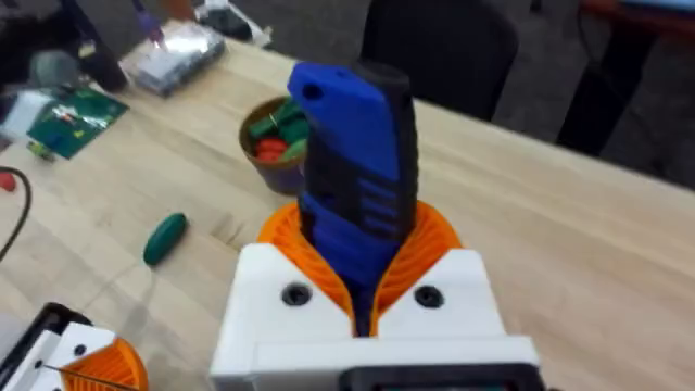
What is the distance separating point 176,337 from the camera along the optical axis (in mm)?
551

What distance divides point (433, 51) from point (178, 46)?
597 mm

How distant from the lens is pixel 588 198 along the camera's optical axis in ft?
1.954

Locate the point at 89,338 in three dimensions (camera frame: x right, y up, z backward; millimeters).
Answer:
(-248, -141, -375)

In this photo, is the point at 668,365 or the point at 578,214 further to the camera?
the point at 578,214

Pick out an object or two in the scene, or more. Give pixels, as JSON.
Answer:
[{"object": "screwdriver", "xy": [357, 185]}]

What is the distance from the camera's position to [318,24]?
247.2 centimetres

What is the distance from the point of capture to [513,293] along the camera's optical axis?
1.740 ft

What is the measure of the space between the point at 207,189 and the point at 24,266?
314 mm

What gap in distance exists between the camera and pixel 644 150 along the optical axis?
1711 mm

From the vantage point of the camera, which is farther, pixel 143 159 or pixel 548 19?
pixel 548 19

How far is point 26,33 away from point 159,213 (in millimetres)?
1957

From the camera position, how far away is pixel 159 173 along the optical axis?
731 mm

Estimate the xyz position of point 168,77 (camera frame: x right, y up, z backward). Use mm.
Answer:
(-388, 238, -840)

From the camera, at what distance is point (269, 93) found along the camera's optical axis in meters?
0.818

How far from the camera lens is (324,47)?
234.2cm

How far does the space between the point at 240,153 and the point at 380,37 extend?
519 mm

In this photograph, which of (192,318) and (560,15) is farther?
(560,15)
